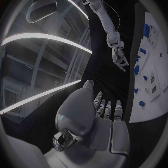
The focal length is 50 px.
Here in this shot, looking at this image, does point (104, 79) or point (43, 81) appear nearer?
point (104, 79)

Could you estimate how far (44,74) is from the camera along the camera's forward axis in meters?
1.872

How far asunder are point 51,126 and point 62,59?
2.277 metres

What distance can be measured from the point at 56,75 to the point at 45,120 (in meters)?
1.956

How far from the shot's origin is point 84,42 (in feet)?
8.470

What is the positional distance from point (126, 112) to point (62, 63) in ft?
8.445

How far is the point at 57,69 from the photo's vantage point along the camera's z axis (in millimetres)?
2175

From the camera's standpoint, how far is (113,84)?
102.9 centimetres

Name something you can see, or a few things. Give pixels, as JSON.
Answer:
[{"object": "task board", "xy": [158, 88]}]

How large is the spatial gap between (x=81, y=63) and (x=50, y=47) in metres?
1.715

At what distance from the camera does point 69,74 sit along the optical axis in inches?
100.11

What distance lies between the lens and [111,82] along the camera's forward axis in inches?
42.63

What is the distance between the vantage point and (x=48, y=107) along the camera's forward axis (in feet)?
2.317

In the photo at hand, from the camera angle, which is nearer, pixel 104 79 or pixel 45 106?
pixel 45 106

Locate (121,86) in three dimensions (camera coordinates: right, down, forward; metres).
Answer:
(0.797, 0.037, 0.917)

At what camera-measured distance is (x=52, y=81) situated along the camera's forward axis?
2203 millimetres

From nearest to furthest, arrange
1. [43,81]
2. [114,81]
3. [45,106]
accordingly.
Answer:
[45,106] → [114,81] → [43,81]

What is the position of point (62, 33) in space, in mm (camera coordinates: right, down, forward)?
(-988, -1861, 1808)
